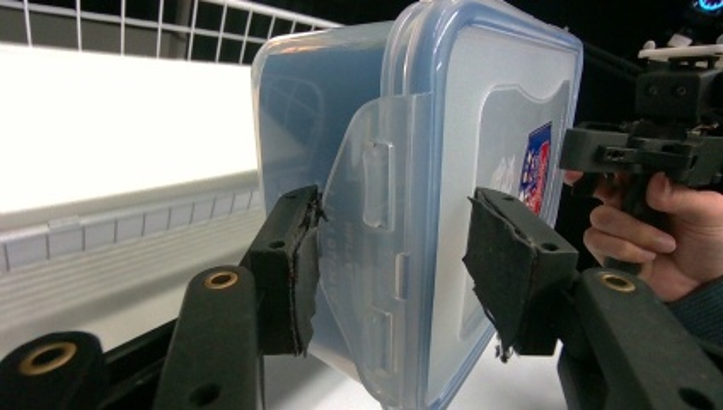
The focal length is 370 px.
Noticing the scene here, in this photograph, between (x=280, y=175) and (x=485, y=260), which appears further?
(x=280, y=175)

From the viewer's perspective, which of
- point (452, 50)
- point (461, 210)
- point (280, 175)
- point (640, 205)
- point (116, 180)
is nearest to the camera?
point (452, 50)

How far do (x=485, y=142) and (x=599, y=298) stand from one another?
8.0cm

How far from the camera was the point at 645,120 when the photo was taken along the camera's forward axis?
25.9cm

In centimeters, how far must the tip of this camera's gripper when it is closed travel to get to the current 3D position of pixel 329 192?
2.1

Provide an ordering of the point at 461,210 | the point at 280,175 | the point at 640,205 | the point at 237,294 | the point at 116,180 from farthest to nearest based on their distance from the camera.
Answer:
the point at 116,180
the point at 640,205
the point at 280,175
the point at 461,210
the point at 237,294

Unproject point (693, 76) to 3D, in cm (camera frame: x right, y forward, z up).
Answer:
(21.2, 23.5, 8.3)

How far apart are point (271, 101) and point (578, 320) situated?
11.7 cm

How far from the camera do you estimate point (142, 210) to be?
0.378 metres

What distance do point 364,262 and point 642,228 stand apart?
0.785ft

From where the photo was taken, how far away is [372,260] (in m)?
0.105

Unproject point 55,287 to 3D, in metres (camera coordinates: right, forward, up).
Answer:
(-0.252, 0.302, -0.068)

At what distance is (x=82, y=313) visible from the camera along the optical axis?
0.294m

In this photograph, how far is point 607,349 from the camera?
0.181ft

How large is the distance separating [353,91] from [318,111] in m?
0.020

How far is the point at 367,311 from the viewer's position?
0.115 metres

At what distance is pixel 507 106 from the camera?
151 mm

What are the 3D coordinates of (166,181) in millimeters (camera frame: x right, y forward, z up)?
(-208, 392, 25)

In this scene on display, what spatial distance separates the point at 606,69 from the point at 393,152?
113.6cm

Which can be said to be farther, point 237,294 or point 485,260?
point 485,260

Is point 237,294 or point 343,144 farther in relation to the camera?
point 343,144

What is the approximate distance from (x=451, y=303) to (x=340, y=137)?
6.4cm

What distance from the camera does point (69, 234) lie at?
13.07 inches

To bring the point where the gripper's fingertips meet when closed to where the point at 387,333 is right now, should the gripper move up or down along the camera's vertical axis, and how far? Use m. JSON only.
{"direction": "down", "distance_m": 0.036}

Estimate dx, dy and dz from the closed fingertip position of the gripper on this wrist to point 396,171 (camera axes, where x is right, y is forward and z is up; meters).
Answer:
(-0.001, -0.019, 0.010)

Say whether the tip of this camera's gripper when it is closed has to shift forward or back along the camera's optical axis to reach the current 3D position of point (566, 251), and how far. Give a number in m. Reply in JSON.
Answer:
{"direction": "back", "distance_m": 0.040}

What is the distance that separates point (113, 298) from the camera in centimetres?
31.4
